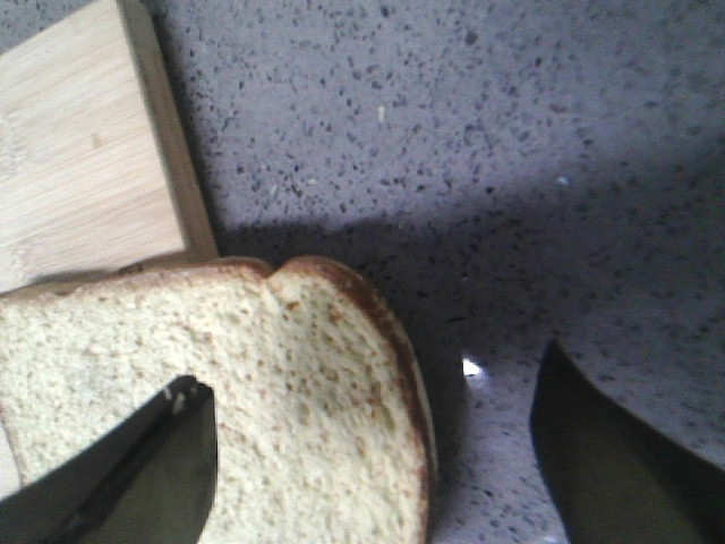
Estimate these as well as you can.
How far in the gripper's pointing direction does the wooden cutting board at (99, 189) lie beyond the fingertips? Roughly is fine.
3 inches
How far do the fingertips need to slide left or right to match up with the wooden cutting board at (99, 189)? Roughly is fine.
left 4 inches
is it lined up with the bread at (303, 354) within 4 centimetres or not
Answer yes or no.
yes
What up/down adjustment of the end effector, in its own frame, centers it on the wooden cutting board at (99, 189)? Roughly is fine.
up 1 inch
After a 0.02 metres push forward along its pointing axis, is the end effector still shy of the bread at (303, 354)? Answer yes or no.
yes
